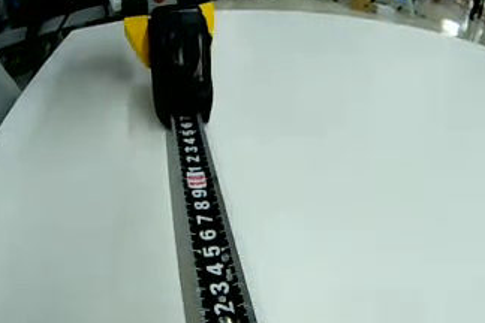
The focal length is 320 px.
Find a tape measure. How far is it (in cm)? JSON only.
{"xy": [210, 266], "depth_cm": 14.7}
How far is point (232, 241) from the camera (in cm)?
16.0
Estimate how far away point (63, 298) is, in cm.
13.6
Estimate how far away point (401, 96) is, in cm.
31.8
